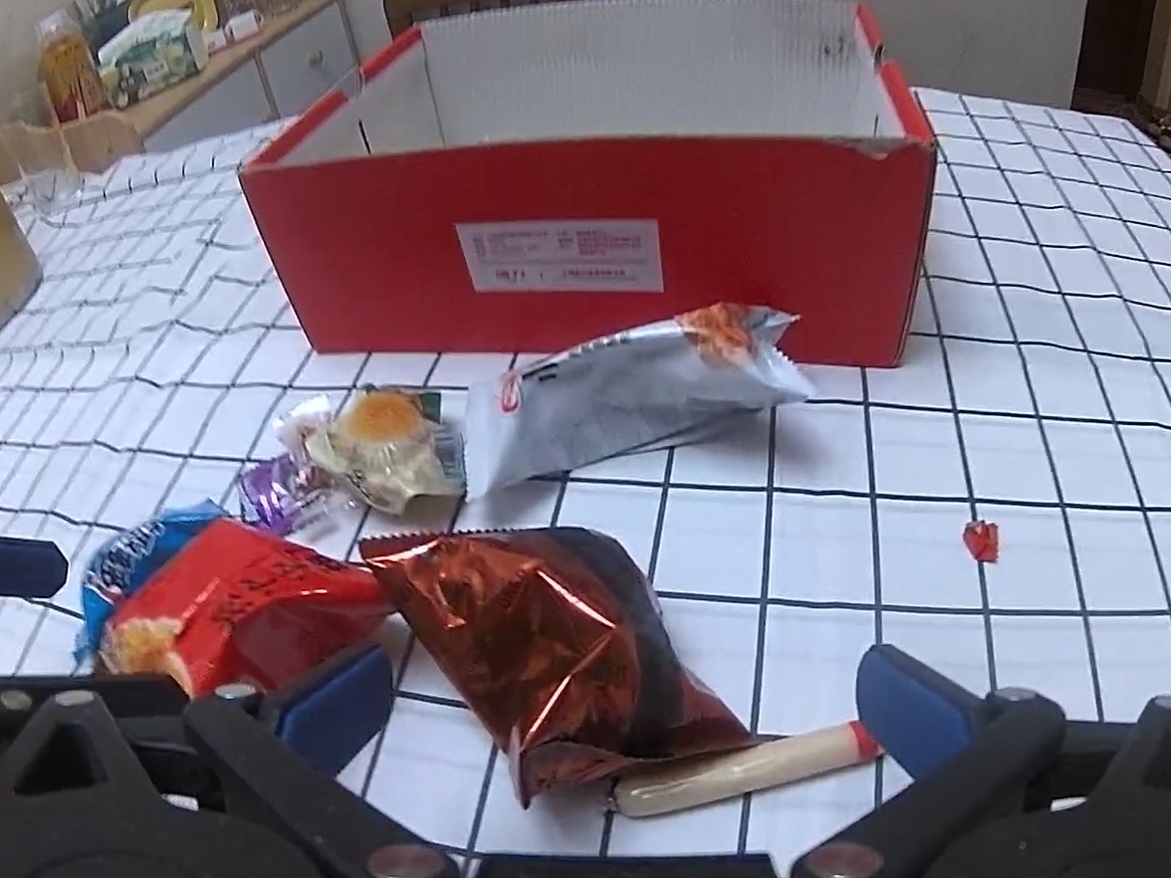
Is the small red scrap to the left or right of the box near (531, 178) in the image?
Right.
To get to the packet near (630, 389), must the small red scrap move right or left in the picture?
Left.
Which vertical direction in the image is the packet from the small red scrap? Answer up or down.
Up.
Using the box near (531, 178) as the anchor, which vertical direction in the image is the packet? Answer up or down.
Down.
